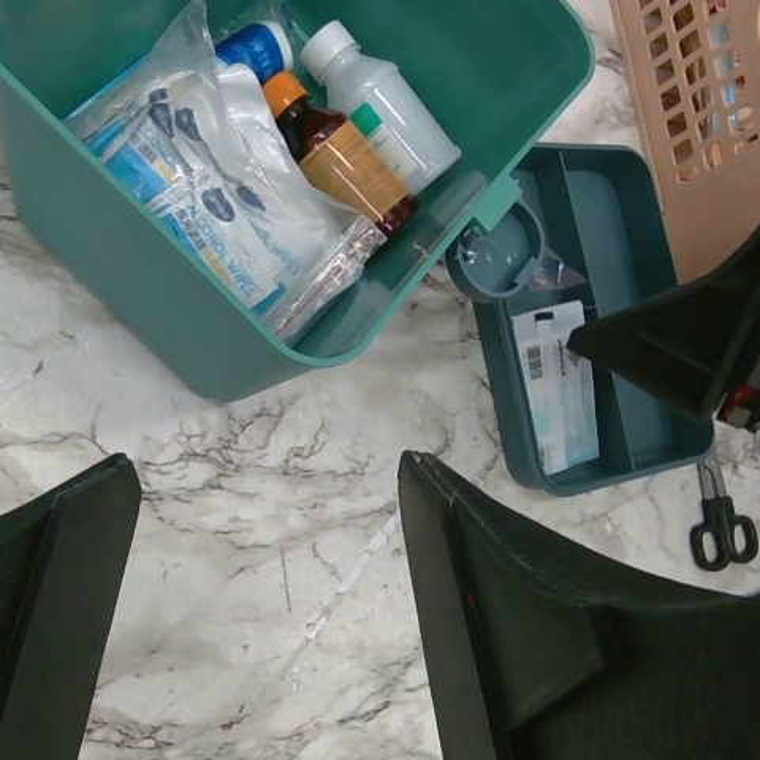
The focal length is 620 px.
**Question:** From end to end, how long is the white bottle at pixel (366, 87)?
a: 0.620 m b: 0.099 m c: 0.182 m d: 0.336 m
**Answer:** b

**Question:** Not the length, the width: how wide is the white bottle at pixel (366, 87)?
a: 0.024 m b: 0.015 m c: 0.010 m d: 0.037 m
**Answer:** d

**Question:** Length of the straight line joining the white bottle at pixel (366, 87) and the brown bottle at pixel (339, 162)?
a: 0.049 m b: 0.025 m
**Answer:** a

